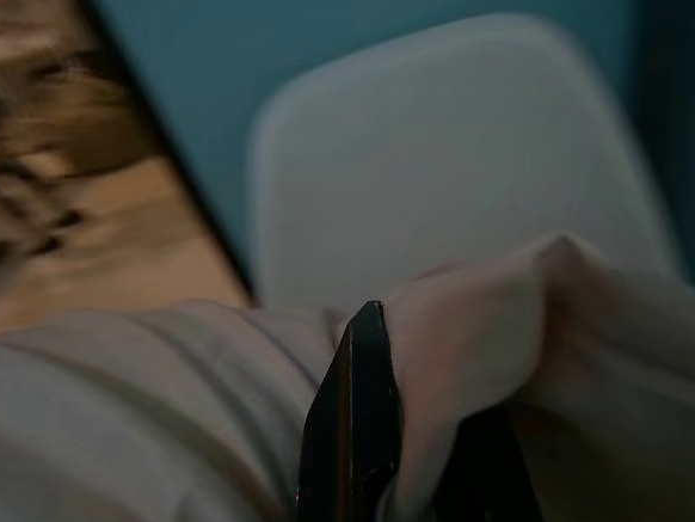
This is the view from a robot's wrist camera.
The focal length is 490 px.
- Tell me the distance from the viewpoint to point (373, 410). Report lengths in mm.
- 69mm
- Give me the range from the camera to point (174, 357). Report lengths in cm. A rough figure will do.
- 11cm
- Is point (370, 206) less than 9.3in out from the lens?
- No
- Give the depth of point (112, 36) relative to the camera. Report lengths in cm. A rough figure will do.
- 41cm
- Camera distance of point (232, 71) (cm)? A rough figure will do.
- 42cm
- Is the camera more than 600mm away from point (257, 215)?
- No
